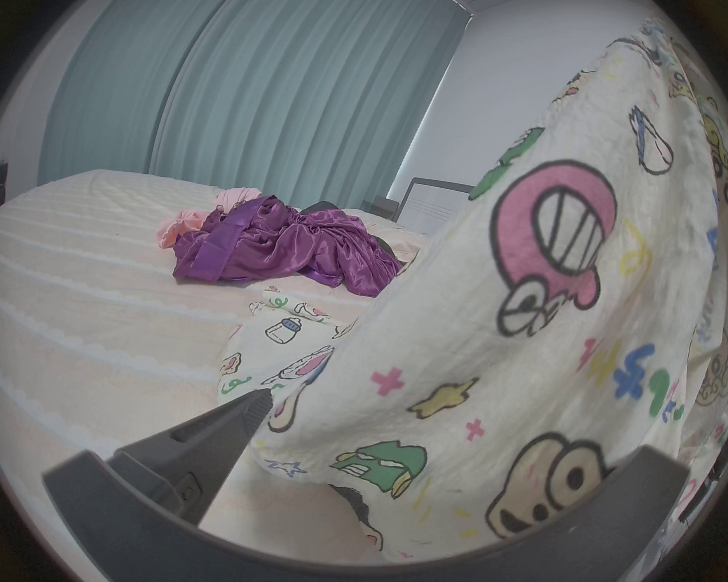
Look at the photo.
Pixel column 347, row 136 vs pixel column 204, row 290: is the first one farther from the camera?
yes

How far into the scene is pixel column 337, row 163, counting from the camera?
approximately 1.34 m

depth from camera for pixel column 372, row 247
approximately 0.46 m

